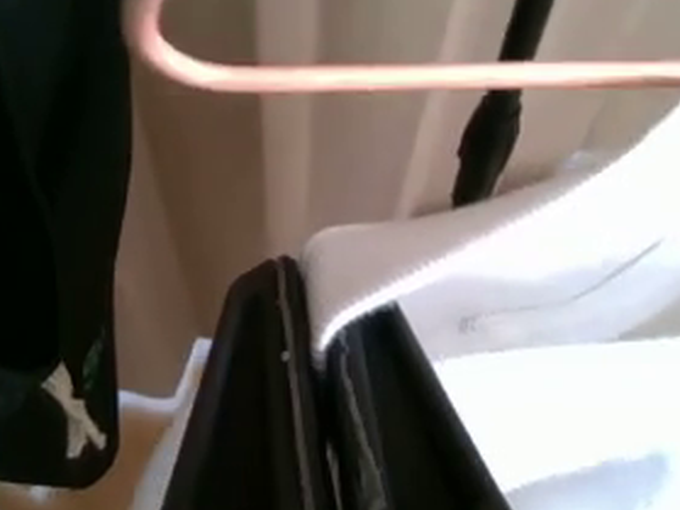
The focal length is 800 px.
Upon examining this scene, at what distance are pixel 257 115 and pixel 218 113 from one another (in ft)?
0.145

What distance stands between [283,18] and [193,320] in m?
0.483

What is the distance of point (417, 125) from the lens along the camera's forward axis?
0.974 meters

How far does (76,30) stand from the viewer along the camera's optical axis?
0.400 metres

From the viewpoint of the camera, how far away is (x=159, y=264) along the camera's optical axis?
0.955 metres

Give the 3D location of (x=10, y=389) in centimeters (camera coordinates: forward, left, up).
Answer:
(27.5, 12.1, -4.9)

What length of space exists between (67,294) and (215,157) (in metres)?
0.504

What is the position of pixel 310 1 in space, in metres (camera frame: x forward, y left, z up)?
(0.761, 0.030, 0.236)

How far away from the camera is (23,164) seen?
306 mm

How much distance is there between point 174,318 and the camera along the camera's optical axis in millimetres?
1060

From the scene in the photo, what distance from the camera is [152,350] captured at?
1.098 m

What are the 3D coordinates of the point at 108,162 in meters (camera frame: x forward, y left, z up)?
(0.431, 0.128, 0.051)

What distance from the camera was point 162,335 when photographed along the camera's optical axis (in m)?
1.074

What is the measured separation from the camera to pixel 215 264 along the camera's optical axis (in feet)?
3.305

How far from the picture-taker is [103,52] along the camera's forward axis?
41.6cm
